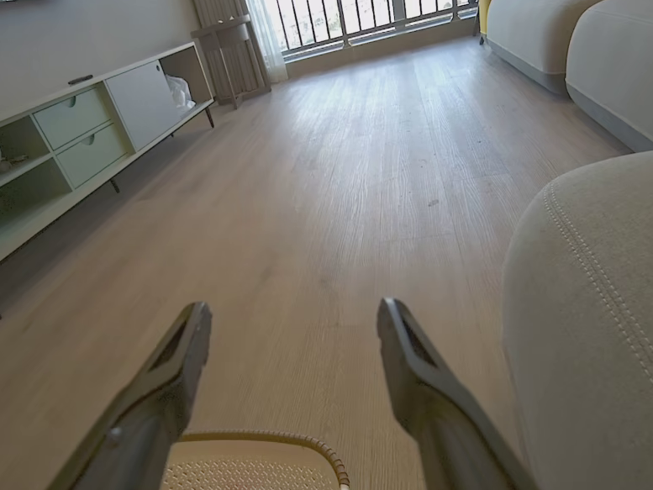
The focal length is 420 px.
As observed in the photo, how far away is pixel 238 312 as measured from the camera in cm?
93.6

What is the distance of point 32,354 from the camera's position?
98.4 cm

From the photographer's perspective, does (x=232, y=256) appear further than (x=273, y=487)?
Yes

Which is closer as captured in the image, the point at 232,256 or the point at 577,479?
the point at 577,479

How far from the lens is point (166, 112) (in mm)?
2010

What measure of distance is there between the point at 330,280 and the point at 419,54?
8.061ft

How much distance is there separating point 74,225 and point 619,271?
192.1cm

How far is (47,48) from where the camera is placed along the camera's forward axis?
1.740m

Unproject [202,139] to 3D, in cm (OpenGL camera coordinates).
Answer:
(-72.4, 61.5, -239.0)

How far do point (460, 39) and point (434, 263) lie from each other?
105.50 inches

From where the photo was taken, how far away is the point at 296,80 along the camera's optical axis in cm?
323.6

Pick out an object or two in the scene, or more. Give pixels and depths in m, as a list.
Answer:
- basket [257,468]: 0.474 m

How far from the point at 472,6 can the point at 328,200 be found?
256.9 centimetres

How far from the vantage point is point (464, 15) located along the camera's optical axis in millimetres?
3133

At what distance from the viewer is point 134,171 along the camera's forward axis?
2.216m

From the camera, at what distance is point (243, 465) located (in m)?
0.477

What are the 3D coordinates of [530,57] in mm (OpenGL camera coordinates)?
(800, 736, -1690)

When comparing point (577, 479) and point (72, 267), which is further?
point (72, 267)
